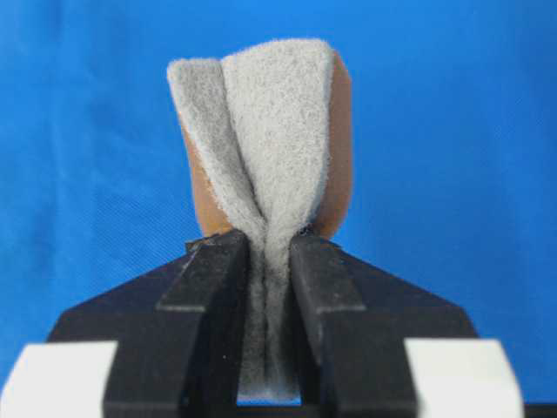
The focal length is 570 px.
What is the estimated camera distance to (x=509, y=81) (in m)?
0.302

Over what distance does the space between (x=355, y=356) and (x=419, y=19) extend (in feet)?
0.948

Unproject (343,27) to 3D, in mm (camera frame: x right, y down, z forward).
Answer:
(39, -108, 321)

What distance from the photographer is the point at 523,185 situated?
280mm

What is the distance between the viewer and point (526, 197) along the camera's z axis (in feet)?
0.909

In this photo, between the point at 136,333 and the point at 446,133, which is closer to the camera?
the point at 136,333

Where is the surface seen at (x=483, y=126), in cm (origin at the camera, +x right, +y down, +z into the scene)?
(10.8, -4.7, 29.3)

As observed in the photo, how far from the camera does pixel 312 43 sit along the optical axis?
156 millimetres

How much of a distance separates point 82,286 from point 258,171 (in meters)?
0.152

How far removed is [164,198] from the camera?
286 mm

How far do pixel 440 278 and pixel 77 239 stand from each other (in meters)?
0.177

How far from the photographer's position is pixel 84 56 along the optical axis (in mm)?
321

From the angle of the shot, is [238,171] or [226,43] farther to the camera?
[226,43]

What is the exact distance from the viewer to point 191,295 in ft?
0.295

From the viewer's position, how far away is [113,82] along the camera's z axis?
31.4 cm

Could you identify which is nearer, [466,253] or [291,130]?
[291,130]

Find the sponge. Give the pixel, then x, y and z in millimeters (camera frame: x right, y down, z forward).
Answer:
(271, 121), at (-1, -26, 155)

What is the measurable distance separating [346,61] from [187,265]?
0.763 feet
